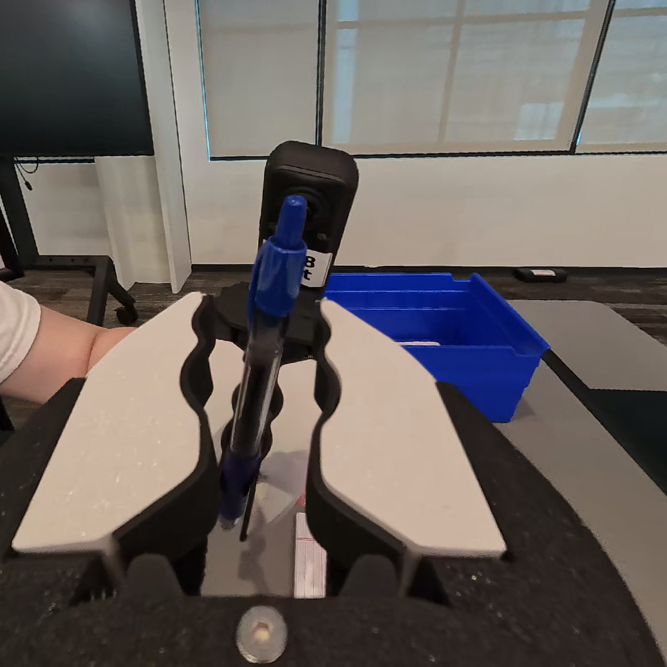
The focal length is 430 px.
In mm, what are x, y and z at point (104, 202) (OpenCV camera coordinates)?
(-1391, -789, 2388)

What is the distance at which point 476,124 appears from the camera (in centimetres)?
283.7

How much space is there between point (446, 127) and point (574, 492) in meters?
2.825

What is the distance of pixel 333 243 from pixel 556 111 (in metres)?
3.184

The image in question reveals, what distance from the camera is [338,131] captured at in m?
2.770

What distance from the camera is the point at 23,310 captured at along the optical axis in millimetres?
369

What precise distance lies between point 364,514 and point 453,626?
0.061 ft

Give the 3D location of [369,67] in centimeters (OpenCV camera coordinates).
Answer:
(17.9, -158.3, 263.4)

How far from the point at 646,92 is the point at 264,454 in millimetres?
3518

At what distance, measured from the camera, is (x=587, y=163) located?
2922 millimetres

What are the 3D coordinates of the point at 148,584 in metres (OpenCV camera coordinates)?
(-0.024, 0.033, 0.052)

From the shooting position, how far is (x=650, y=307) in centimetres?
276.5

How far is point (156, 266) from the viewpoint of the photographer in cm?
275.5

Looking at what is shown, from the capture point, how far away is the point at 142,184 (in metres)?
2.516

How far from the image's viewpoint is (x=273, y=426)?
0.174 meters

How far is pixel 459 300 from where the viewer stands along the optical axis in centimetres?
64.6
